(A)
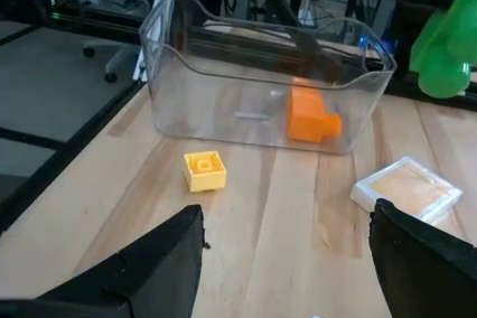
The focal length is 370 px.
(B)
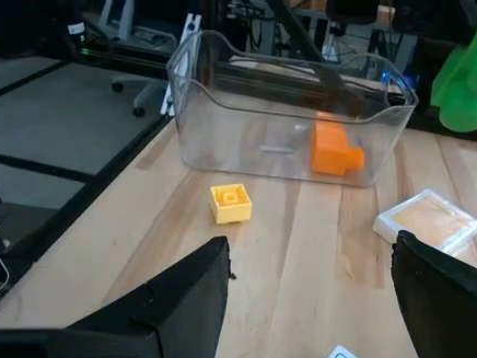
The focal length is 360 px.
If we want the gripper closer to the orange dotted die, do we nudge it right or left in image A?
right
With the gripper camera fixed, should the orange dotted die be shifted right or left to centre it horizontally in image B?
left
